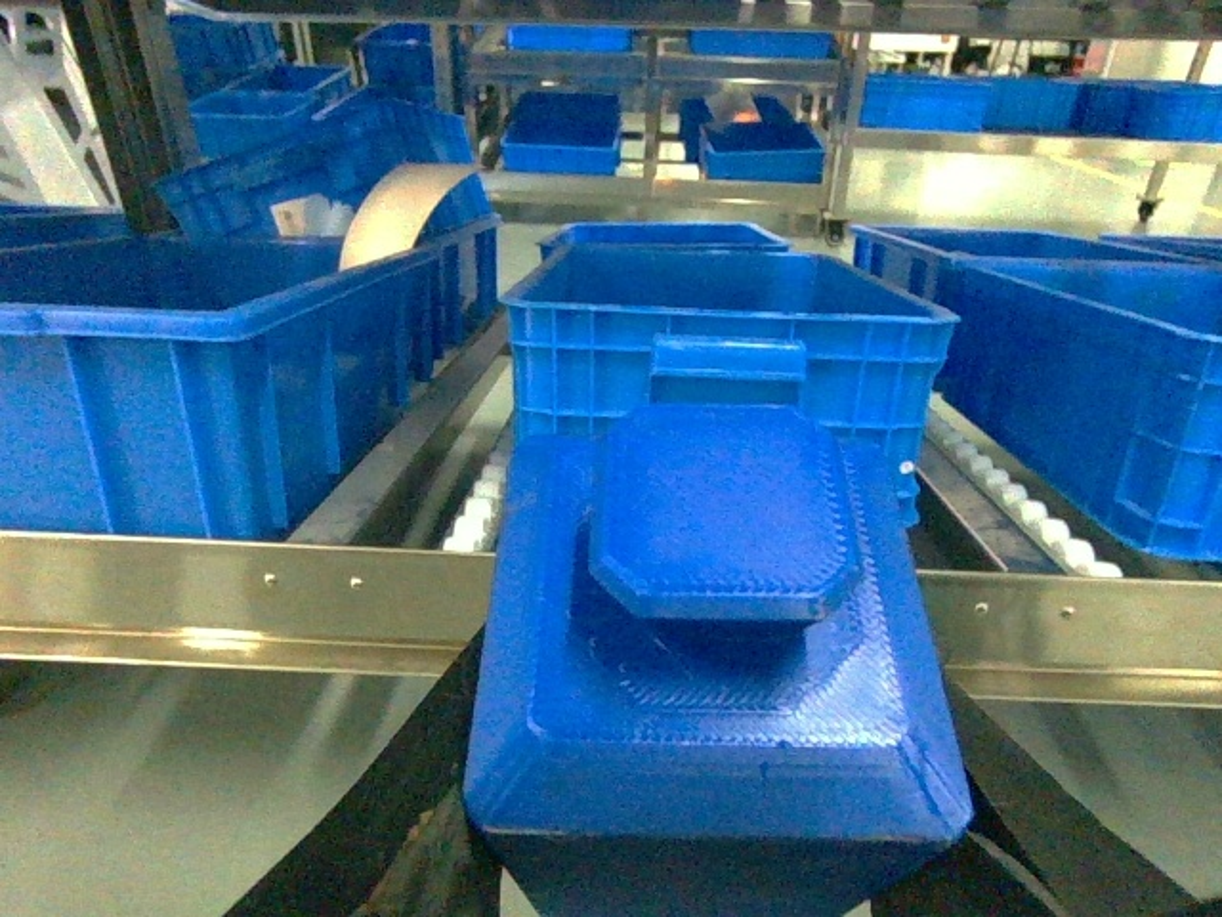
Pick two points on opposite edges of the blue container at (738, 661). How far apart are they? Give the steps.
True size ~ 4.0 cm
Endpoints: (482, 661), (936, 661)
Size in the image = 936 - 482 = 454 px
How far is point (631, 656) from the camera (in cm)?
6.5
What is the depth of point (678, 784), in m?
0.06
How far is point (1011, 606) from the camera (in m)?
0.52
